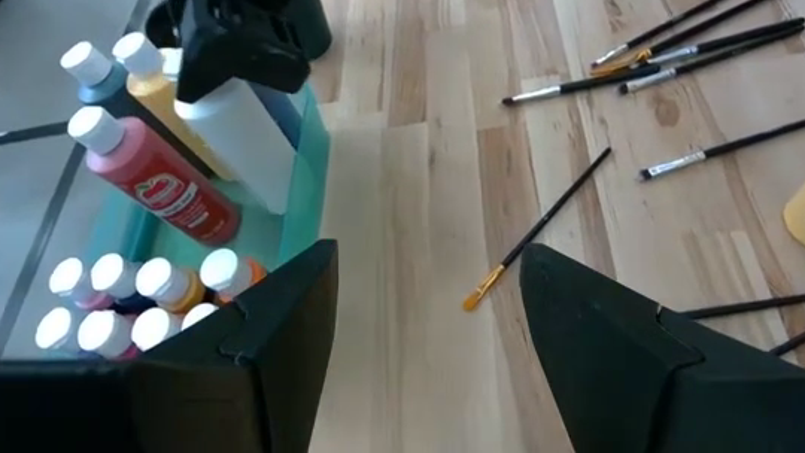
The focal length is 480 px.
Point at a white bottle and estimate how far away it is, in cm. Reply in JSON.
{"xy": [228, 118], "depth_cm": 32.4}
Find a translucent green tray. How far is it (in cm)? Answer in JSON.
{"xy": [128, 231], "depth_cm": 43.7}
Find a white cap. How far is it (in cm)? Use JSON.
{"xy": [85, 63], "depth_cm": 36.3}
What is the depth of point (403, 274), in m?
0.38
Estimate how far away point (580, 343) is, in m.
0.08
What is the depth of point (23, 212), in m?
1.85
